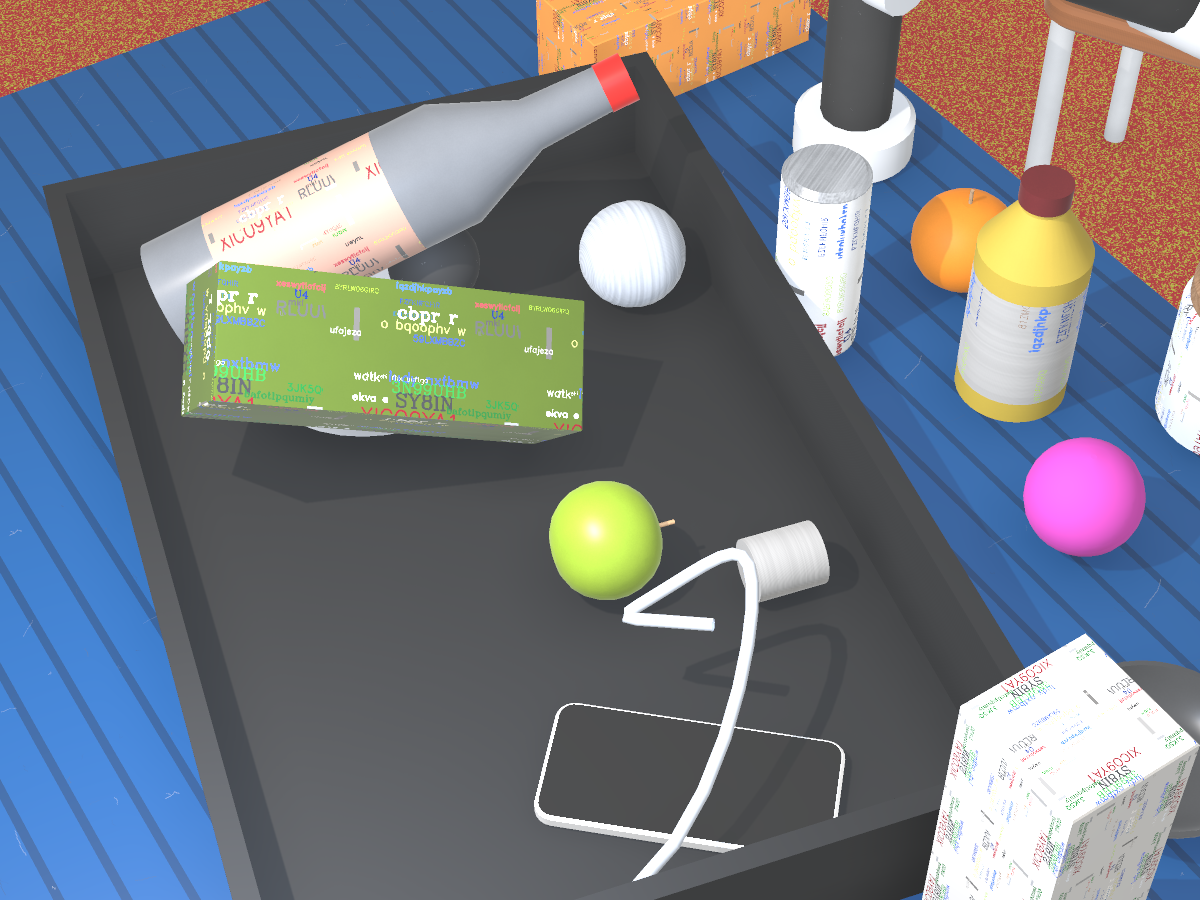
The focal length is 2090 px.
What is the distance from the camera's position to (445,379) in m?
1.15

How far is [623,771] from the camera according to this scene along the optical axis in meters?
1.08

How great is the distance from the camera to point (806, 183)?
1.20 metres

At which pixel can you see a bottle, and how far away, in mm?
[1025,302], 1187 mm

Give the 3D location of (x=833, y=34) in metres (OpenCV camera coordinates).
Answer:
(0.150, -0.268, 1.349)

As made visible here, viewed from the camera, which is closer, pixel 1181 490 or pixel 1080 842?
pixel 1080 842

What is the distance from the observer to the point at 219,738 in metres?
1.10

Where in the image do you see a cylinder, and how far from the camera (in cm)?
(787, 559), 114.0 cm

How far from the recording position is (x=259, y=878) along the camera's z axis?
1.04m

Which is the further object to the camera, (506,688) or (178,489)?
(178,489)

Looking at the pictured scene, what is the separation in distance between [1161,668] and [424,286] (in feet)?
1.46

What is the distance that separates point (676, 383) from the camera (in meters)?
1.28

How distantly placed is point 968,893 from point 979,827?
0.169 feet

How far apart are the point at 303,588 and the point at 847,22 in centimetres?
50.3

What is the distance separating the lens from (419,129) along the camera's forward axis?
1.20m

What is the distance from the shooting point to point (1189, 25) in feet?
4.67

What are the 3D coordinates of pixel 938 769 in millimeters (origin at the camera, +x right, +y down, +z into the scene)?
(176, 166, 1086)

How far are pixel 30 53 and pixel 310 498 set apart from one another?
198.7 cm

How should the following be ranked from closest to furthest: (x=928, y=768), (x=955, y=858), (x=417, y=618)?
(x=955, y=858)
(x=928, y=768)
(x=417, y=618)
